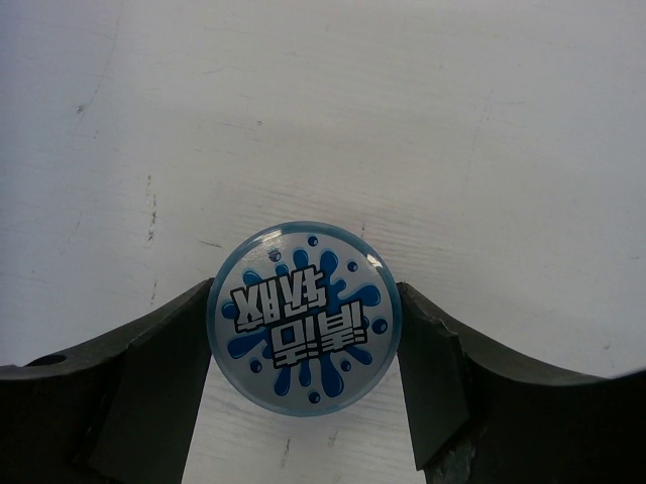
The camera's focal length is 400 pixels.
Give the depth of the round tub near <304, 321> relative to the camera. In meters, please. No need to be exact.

about 0.13 m

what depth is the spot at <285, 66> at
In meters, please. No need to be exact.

about 0.20 m

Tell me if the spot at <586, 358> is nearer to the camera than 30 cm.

yes

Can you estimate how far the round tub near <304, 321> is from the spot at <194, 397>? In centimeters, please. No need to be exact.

about 4 cm

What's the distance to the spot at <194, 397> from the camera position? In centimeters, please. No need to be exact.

about 12 cm

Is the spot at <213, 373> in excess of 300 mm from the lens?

no

